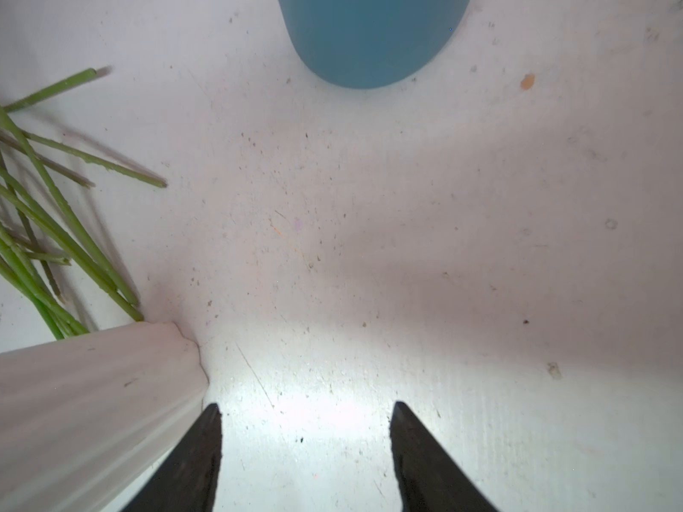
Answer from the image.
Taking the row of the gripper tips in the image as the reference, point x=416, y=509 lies below it.
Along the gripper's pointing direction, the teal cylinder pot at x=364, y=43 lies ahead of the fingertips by 10.0 centimetres.
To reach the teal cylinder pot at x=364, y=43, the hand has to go right.
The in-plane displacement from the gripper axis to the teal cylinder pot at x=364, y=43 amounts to 2.7 centimetres to the right and 11.1 centimetres up.
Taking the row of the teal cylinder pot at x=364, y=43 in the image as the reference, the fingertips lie below it.
